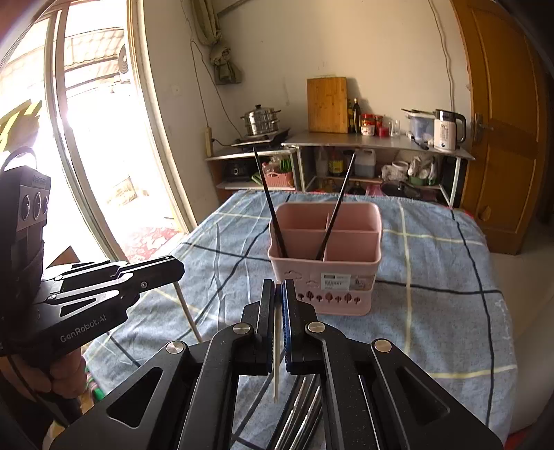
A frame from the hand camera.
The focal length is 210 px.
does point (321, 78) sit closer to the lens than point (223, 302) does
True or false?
False.

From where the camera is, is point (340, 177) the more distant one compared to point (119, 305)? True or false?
True.

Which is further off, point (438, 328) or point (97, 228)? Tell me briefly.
Point (97, 228), it's more distant.

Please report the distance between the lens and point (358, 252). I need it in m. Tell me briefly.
It's roughly 0.279 meters from the lens.

